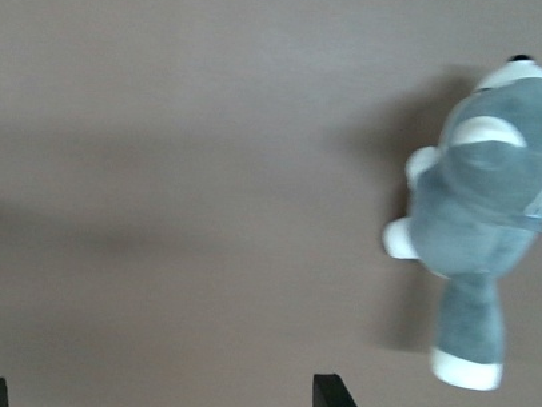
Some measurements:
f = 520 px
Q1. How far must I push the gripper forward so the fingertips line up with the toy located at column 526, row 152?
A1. 18.7 cm along the approach axis.

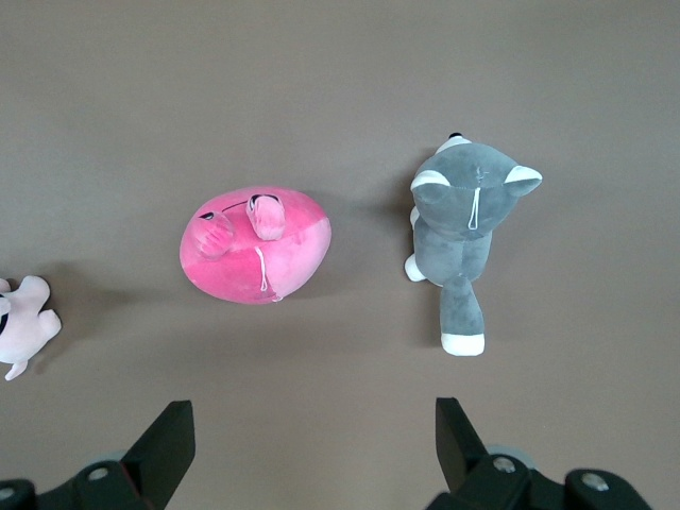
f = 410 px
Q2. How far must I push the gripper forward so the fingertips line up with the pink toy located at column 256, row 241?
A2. 28.4 cm along the approach axis.

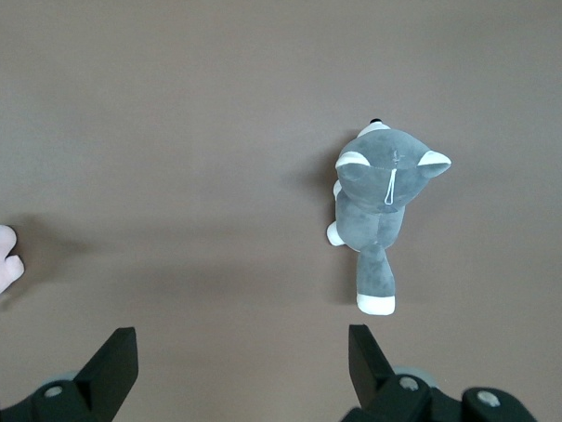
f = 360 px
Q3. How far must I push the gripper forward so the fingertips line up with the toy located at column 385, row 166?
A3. 28.3 cm along the approach axis.

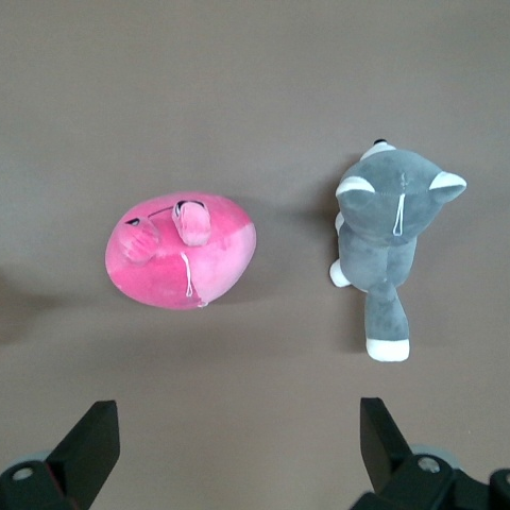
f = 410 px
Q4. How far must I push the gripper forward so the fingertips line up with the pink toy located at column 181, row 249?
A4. 28.5 cm along the approach axis.

